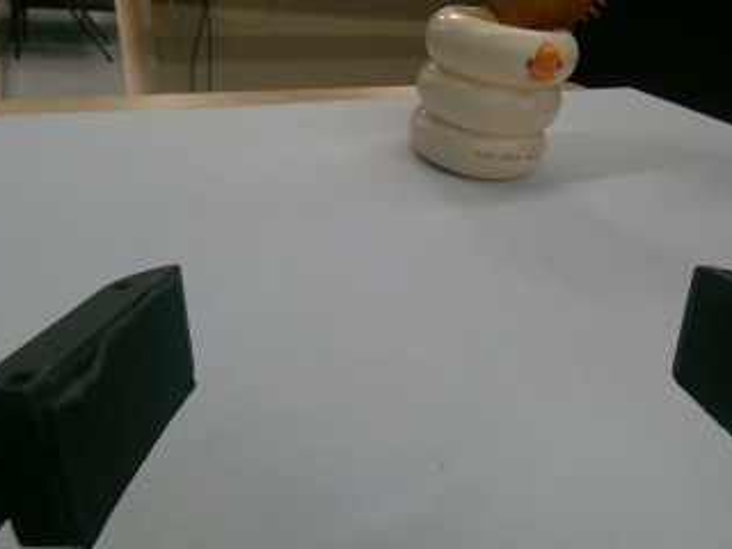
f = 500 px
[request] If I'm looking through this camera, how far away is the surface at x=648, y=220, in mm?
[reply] around 336 millimetres
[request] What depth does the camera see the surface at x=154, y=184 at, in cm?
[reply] around 29.4 centimetres
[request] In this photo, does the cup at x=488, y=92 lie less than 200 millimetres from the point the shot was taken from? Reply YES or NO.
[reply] NO
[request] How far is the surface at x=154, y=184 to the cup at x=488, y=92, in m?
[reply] around 0.214 metres
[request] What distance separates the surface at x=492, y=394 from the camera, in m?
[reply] around 0.190 metres
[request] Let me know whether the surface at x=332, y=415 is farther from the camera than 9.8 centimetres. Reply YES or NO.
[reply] YES
